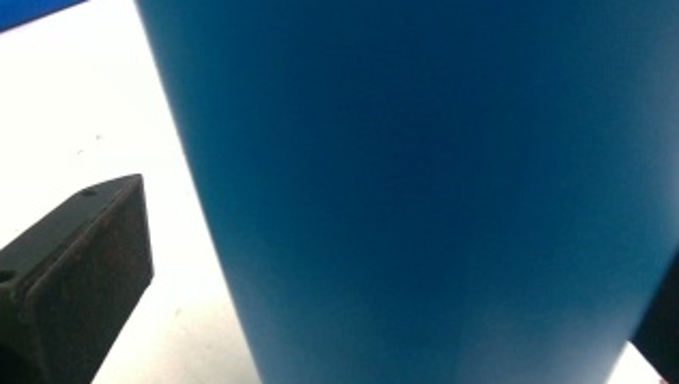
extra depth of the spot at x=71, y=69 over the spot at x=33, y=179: 71 mm.
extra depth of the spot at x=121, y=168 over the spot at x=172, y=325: 54 mm.
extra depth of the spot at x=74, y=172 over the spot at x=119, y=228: 111 mm.
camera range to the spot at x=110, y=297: 79 mm.
